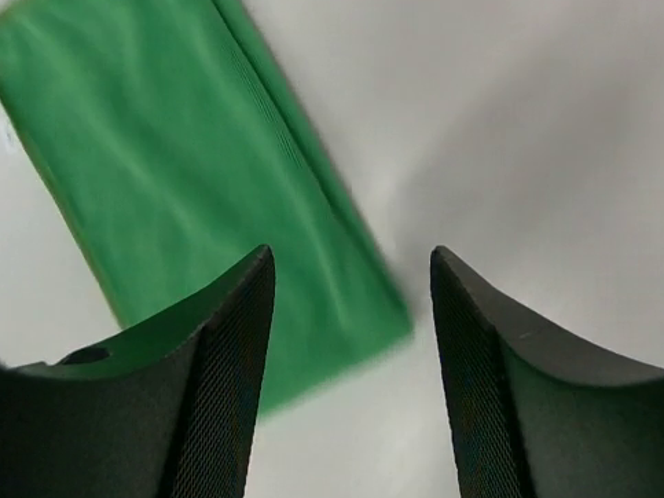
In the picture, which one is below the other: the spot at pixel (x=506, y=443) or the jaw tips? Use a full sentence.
In the picture, the spot at pixel (x=506, y=443) is below the jaw tips.
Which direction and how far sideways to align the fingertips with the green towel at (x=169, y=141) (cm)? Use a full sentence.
With respect to the gripper tips, the lateral displacement of the green towel at (x=169, y=141) is 10 cm left.
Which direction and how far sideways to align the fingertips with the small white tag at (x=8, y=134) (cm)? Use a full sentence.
With respect to the gripper tips, the lateral displacement of the small white tag at (x=8, y=134) is 22 cm left.
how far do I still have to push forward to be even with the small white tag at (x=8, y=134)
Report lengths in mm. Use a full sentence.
The small white tag at (x=8, y=134) lies ahead of the gripper tips, along the gripper axis, by 159 mm.
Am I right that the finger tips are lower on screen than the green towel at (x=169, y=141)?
Yes.
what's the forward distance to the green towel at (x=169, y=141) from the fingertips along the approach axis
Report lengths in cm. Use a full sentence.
For the fingertips to be even with the green towel at (x=169, y=141), the arm must advance 13 cm.
